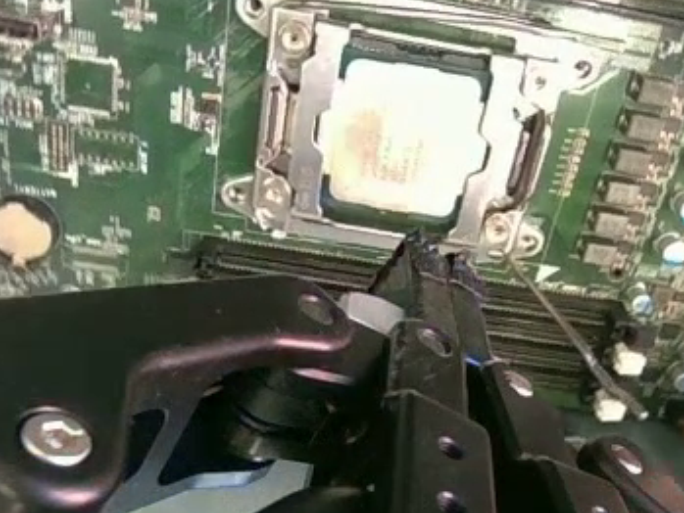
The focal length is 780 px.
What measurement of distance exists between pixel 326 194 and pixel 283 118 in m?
0.03

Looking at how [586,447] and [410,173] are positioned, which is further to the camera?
[410,173]

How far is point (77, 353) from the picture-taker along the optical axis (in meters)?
0.08

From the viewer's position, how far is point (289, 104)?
0.23 m

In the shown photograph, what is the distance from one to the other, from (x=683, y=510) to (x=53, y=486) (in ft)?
0.28

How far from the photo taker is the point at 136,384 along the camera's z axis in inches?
3.23

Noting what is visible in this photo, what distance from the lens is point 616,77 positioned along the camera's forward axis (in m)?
0.23

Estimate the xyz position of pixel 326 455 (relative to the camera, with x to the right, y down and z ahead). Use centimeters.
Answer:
(-0.2, 2.9, 11.0)

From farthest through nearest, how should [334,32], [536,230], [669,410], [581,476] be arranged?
[669,410] → [536,230] → [334,32] → [581,476]

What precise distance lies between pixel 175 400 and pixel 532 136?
0.546 feet

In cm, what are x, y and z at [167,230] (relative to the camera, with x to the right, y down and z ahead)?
(-5.5, -0.8, 25.3)

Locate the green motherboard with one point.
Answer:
(81,120)

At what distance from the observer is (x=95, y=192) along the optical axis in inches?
9.76

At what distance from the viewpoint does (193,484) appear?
101 millimetres

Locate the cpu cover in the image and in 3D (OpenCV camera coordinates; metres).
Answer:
[294, 108], at (-0.013, -0.042, 0.228)

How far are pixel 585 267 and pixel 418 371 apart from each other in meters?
0.16

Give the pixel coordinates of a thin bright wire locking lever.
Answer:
(581, 347)

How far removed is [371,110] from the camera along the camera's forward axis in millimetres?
225

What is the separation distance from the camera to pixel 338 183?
0.23m

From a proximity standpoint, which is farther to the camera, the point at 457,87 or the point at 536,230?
the point at 536,230
